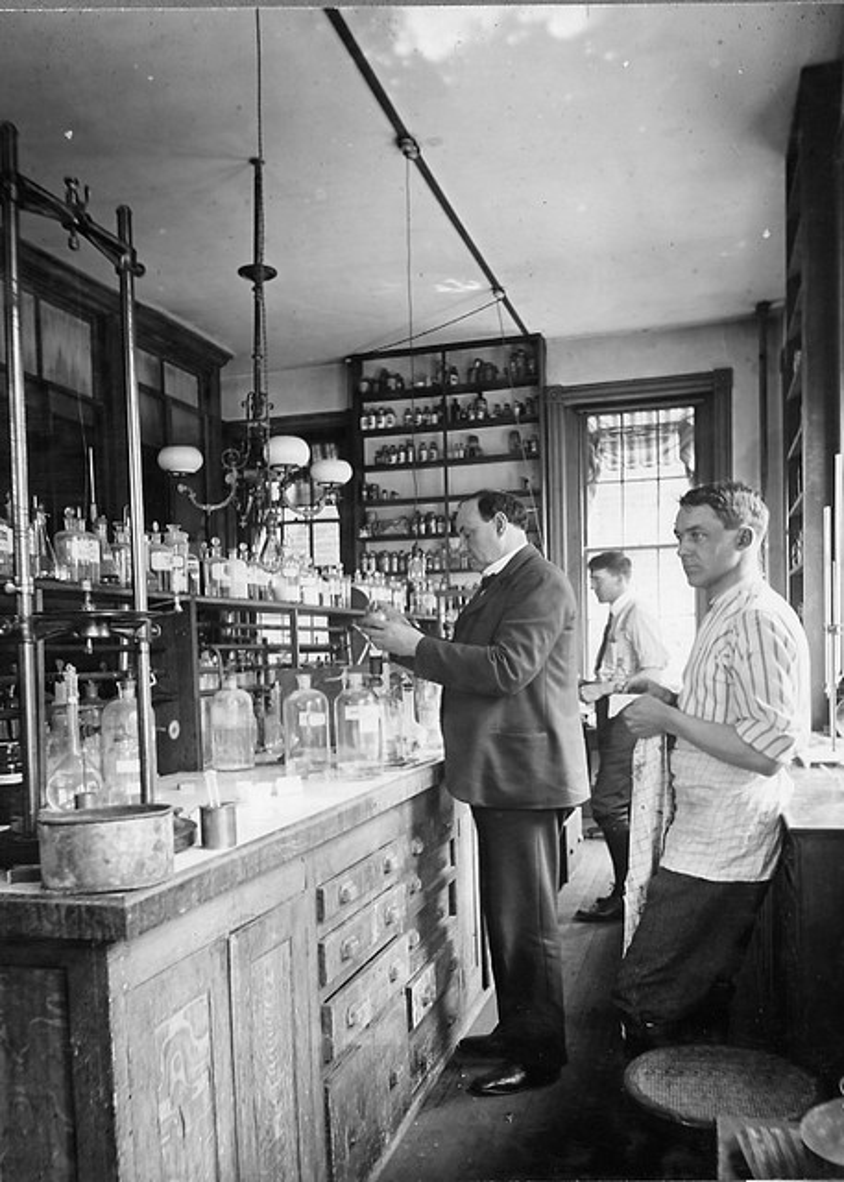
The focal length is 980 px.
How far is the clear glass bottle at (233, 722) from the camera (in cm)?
282.2
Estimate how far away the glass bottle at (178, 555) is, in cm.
274.5
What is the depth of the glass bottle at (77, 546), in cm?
260.7
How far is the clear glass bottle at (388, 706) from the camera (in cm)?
307.8
